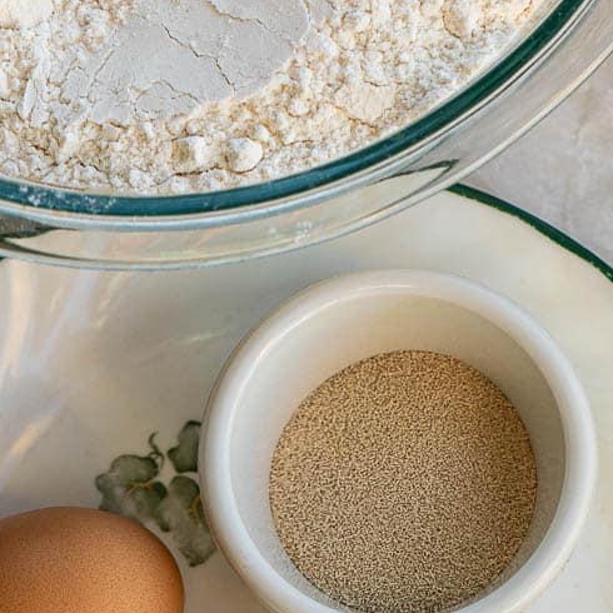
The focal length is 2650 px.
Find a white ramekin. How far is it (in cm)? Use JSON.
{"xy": [340, 344], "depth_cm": 50.6}
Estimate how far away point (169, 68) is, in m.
0.449
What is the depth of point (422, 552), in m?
0.500
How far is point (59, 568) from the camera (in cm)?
47.7
